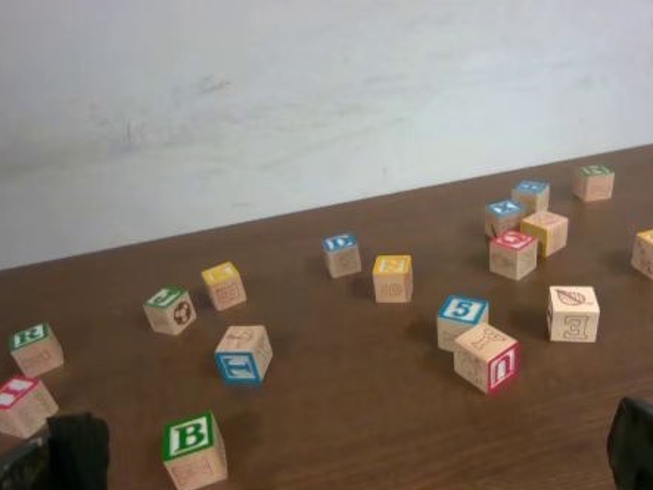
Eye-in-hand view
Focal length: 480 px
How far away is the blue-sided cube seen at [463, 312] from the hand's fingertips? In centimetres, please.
27 centimetres, roughly.

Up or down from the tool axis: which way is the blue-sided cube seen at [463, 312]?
For pointing at the blue-sided cube seen at [463, 312], the required vertical shift in the tool frame is down.

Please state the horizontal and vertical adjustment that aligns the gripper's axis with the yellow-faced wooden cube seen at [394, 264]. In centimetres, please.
It's 4 centimetres to the right and 11 centimetres down in the gripper's frame.

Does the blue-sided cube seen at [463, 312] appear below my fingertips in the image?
No.

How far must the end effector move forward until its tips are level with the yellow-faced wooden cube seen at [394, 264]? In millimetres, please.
Still 306 millimetres.

